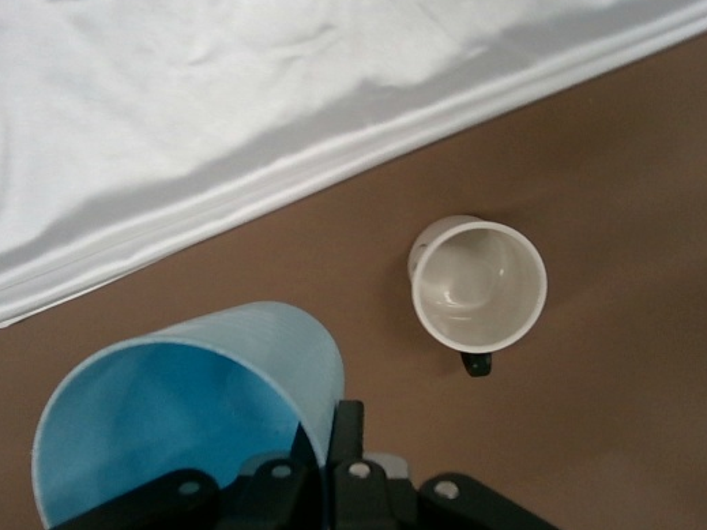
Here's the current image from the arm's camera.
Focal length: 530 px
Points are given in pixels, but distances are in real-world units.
spatial distance pixel x=530, y=431 to pixel x=437, y=173: 24.7cm
spatial distance pixel x=79, y=44 to pixel x=516, y=269: 38.9cm
spatial distance pixel x=61, y=397 to pixel x=360, y=484: 8.1cm
pixel x=530, y=431 camera depth: 47.8cm
pixel x=437, y=173 vs pixel x=61, y=397 farther: pixel x=437, y=173
pixel x=79, y=44 z-depth: 42.0cm
